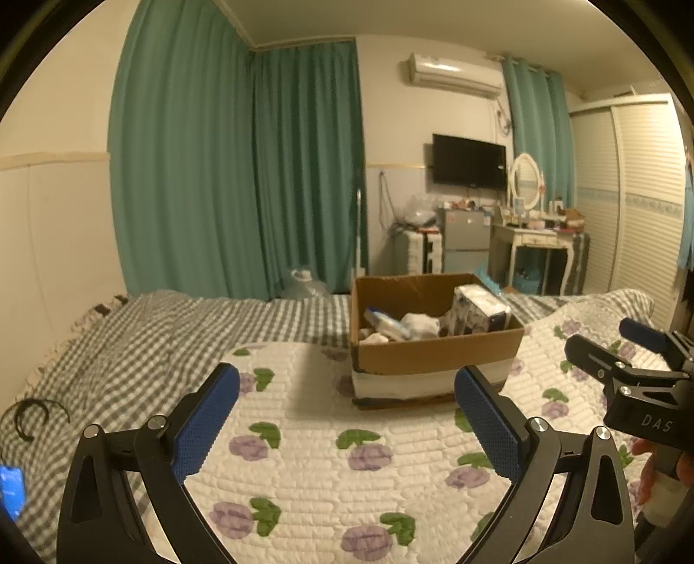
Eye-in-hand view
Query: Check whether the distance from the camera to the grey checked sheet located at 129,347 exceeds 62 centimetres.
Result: no
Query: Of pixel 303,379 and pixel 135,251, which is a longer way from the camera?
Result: pixel 135,251
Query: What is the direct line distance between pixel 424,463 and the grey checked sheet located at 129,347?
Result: 48.2 centimetres
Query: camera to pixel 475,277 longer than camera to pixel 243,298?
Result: no
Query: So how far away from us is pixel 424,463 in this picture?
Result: 24.0 centimetres
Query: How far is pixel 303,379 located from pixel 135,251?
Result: 83.2 centimetres
